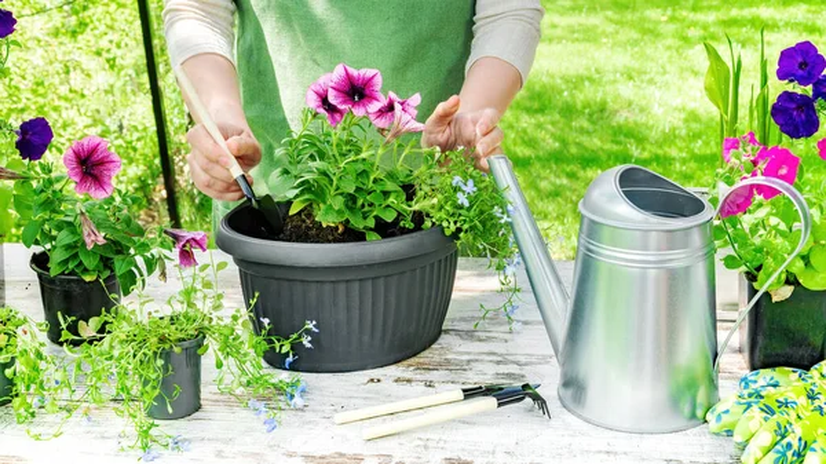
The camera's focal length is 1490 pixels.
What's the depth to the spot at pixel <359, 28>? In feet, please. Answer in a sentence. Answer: The spot at pixel <359, 28> sits about 7.0 feet away.
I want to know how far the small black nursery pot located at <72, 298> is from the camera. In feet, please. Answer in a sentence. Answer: The small black nursery pot located at <72, 298> sits about 5.6 feet away.
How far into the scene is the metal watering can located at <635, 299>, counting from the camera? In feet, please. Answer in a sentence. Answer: That's 4.8 feet.
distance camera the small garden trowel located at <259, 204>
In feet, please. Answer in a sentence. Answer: That's 5.5 feet.
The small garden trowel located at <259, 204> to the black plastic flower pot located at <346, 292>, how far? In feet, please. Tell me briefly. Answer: Somewhere around 0.5 feet.
